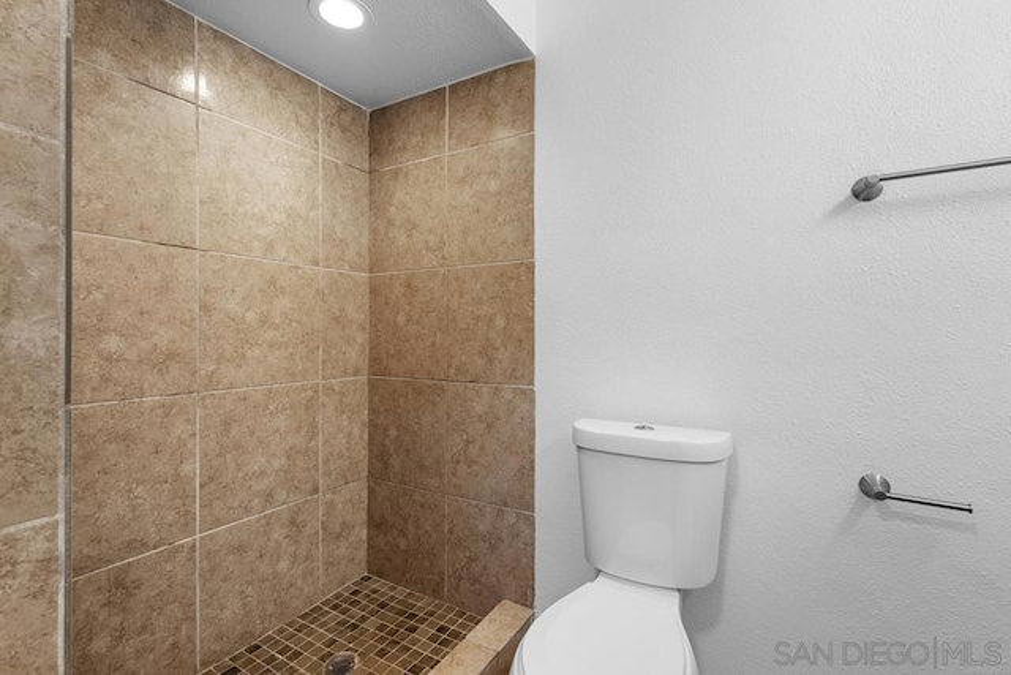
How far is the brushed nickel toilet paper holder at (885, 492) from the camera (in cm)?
104.3
